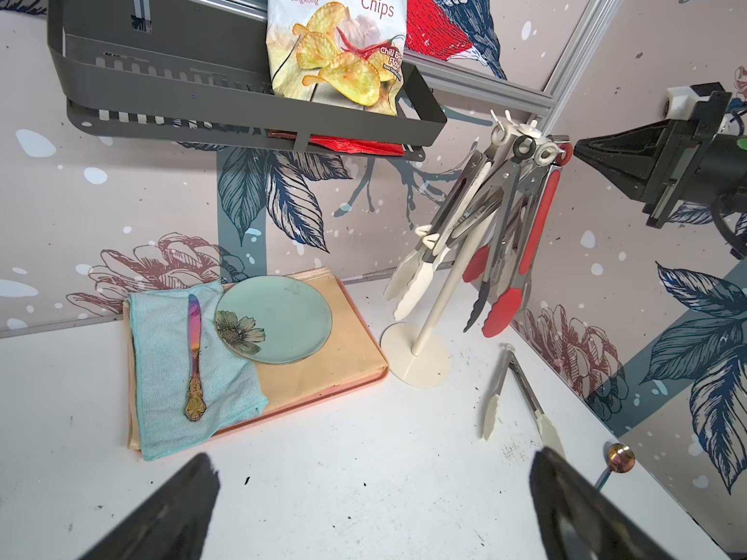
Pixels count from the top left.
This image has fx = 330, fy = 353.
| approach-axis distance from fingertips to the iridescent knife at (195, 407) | 10.0 in |
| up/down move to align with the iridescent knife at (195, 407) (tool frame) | down by 9.8 in |
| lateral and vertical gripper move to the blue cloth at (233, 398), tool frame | left by 7.1 in; down by 9.4 in |
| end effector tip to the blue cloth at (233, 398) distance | 15.6 in |
